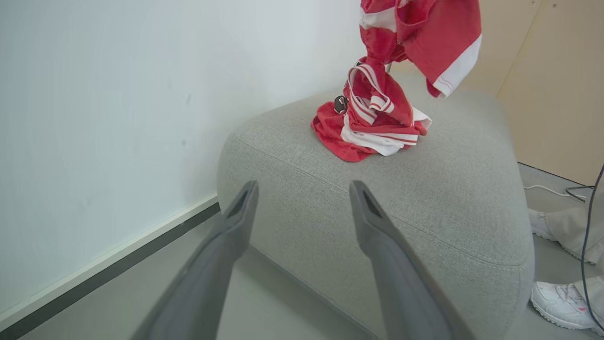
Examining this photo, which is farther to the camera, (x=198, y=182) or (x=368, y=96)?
(x=198, y=182)

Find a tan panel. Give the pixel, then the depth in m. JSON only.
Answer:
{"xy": [551, 80], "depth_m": 0.971}

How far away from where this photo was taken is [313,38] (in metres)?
0.727

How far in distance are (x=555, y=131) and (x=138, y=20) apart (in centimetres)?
166.5

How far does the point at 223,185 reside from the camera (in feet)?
1.494

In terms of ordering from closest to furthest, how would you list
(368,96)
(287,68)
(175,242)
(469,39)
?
(469,39)
(368,96)
(175,242)
(287,68)

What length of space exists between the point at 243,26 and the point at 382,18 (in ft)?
1.143

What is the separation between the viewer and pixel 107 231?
44.1 cm

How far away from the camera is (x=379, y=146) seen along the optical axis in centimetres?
36.5

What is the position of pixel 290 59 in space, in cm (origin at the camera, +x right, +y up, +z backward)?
(-3.7, 36.3, -68.7)

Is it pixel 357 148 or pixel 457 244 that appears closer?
pixel 457 244

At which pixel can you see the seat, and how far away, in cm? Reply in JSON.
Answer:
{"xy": [424, 213], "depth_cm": 30.5}

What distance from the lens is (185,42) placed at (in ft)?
1.404

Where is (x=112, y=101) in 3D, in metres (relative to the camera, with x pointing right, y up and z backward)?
(-0.322, 0.130, -0.371)

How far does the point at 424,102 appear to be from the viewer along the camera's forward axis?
62.5 cm

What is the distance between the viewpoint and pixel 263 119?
0.465 meters

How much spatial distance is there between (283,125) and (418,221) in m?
0.283

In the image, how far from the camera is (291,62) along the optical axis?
69.2 cm

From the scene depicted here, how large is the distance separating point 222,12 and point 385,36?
1.145 ft
